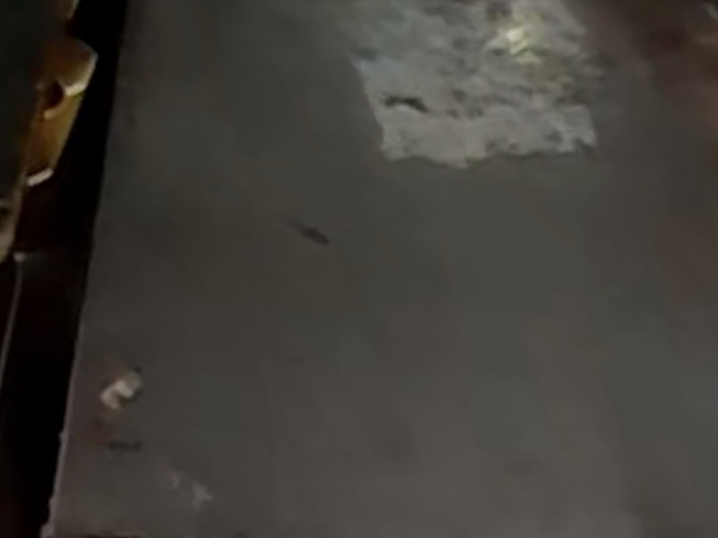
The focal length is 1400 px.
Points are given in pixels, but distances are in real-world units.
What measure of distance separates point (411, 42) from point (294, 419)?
0.906ft

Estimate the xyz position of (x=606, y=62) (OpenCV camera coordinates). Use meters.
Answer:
(0.133, -0.111, 0.756)

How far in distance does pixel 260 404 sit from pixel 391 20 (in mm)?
288

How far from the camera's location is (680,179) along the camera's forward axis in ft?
2.13

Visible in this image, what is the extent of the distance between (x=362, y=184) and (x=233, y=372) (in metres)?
0.13

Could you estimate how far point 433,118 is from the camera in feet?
2.25

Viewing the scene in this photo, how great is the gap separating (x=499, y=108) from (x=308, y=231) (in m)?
0.13

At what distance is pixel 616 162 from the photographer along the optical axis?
2.151 ft

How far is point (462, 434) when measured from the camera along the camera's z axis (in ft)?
1.71

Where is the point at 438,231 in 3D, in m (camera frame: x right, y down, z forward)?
(0.035, -0.017, 0.621)

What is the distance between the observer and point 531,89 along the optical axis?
0.70 m

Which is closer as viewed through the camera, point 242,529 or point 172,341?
point 242,529

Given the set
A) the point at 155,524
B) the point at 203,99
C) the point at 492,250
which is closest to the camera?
the point at 155,524

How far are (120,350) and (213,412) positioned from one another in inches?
2.07

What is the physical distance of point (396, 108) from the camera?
68.9 centimetres

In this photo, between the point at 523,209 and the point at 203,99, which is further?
the point at 203,99

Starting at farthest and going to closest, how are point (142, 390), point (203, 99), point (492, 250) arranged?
1. point (203, 99)
2. point (492, 250)
3. point (142, 390)

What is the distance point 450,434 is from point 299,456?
0.06m

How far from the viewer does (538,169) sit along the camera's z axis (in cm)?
65.2

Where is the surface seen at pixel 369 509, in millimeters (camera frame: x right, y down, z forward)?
(4, 87, 505)

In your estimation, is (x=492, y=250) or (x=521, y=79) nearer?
(x=492, y=250)

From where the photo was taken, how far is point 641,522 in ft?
1.67

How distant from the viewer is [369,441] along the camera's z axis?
20.59 inches
